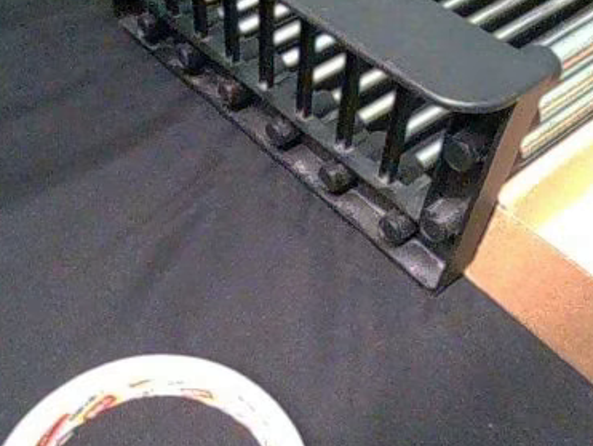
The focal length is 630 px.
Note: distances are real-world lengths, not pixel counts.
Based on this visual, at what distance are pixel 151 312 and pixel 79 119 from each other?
111mm

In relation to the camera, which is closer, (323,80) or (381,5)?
(381,5)

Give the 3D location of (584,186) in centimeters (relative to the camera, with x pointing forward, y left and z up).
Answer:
(24.4, -10.8, 1.3)

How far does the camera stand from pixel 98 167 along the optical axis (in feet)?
0.85

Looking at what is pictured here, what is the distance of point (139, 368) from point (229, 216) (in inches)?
3.01

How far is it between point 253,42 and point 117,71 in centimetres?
6.6

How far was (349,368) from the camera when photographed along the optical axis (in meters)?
0.20

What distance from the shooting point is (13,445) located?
170 millimetres

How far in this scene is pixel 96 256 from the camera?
0.747 ft

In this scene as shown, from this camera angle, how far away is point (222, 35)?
0.28 metres

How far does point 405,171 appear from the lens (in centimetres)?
23.6

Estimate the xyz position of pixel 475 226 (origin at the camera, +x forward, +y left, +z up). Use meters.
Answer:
(0.196, -0.054, -0.001)

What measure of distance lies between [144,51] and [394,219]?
16.3cm

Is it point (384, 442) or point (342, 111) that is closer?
point (384, 442)

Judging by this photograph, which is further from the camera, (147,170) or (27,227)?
(147,170)

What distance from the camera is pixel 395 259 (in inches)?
8.94

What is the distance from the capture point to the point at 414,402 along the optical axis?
193 millimetres

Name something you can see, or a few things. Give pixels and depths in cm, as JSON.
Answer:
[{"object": "black box", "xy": [386, 32], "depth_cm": 16.8}, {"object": "white tape", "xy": [227, 390], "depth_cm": 18.2}]
